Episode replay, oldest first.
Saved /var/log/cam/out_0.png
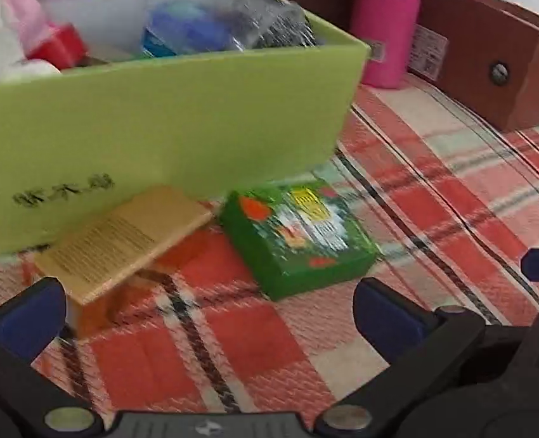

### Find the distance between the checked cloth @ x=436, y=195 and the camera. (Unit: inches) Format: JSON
{"estimate_in": 12.6}

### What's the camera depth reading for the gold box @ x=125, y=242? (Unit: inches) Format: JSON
{"estimate_in": 7.4}

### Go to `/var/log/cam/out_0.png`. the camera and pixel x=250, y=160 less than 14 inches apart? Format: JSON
{"estimate": true}

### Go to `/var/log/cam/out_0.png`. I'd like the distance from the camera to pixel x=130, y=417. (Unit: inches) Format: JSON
{"estimate_in": 2.4}

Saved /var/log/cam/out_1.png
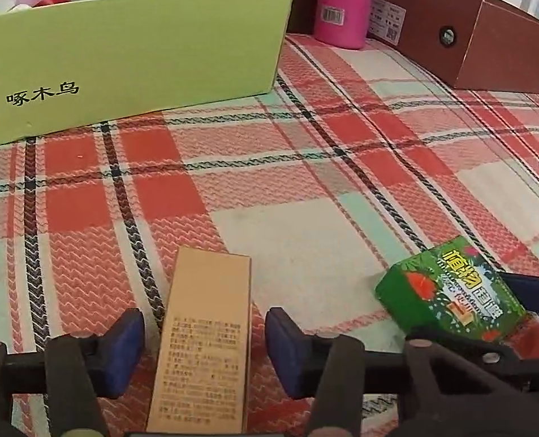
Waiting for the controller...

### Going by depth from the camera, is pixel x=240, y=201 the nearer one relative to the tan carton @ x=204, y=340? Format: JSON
{"estimate": false}

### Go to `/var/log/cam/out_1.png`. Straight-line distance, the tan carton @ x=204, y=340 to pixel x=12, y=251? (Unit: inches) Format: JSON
{"estimate_in": 4.2}

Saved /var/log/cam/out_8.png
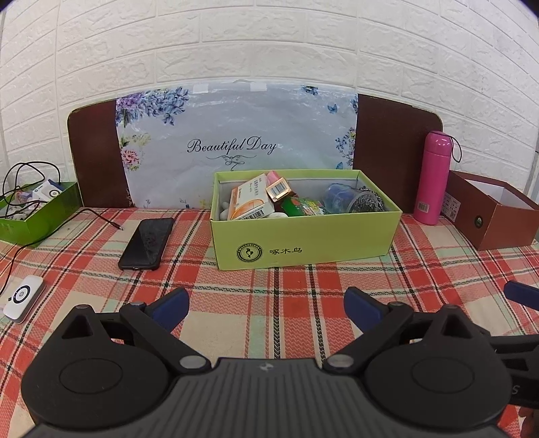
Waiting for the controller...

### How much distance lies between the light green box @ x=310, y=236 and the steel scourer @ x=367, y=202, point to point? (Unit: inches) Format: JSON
{"estimate_in": 4.8}

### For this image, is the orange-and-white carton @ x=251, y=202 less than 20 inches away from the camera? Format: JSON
{"estimate": true}

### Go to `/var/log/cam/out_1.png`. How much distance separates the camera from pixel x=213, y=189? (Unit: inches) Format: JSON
{"estimate_in": 9.2}

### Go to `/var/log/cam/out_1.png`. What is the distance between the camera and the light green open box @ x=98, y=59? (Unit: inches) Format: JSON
{"estimate_in": 8.9}

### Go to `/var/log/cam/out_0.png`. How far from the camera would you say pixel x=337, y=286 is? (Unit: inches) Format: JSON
{"estimate_in": 9.2}

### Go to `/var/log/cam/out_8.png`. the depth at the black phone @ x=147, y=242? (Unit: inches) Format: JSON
{"estimate_in": 15.6}

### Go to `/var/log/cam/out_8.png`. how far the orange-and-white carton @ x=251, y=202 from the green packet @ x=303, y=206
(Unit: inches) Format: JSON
{"estimate_in": 3.0}

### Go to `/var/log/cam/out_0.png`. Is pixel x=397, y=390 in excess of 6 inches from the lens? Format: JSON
{"estimate": false}

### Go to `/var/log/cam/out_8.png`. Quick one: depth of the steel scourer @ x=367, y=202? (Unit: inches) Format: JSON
{"estimate_in": 14.8}

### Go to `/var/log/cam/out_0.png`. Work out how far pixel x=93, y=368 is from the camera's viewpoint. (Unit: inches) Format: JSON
{"estimate_in": 6.4}

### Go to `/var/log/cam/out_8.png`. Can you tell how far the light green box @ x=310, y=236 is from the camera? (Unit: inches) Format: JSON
{"estimate_in": 13.3}

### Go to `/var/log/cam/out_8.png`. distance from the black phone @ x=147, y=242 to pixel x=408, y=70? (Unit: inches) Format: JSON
{"estimate_in": 23.9}

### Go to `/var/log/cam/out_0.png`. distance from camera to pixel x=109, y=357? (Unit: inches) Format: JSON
{"estimate_in": 6.7}

